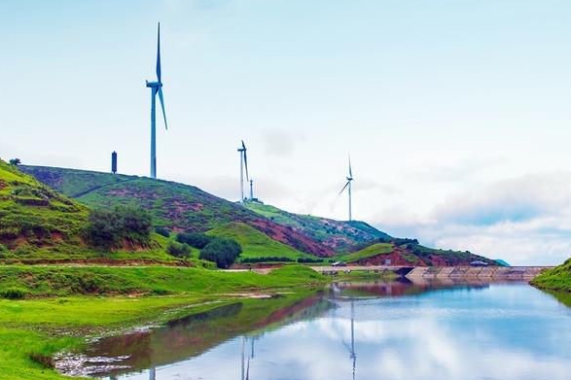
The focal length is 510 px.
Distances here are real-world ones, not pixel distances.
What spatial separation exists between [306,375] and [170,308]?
106 feet

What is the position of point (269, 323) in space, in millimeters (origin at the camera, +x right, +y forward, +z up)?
(-1474, 47303, -12558)

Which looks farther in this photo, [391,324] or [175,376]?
[391,324]

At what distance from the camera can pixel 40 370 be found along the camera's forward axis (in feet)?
70.0

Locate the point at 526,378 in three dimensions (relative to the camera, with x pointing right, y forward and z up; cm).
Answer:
(1205, 2506, -945)

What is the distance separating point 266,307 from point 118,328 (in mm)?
24500

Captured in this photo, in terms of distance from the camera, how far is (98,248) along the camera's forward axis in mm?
78600

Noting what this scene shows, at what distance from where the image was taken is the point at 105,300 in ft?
180

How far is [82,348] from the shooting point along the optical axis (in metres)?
31.5

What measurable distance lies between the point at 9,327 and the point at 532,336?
37.6 m

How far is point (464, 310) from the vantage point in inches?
2378

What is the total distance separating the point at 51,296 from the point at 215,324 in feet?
66.0

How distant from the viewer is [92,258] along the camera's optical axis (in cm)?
7434

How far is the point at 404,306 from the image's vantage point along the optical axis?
6538 cm

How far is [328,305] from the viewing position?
6645 centimetres

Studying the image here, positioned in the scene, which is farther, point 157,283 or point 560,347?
point 157,283

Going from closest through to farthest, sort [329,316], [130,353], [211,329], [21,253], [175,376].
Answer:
[175,376] < [130,353] < [211,329] < [329,316] < [21,253]

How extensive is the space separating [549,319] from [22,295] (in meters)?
52.1

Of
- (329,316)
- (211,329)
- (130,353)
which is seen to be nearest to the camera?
(130,353)

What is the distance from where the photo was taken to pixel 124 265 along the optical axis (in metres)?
77.0

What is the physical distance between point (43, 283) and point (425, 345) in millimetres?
41888

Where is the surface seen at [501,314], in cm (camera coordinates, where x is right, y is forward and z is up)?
(2351, 5509, -1363)

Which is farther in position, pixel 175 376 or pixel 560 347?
pixel 560 347
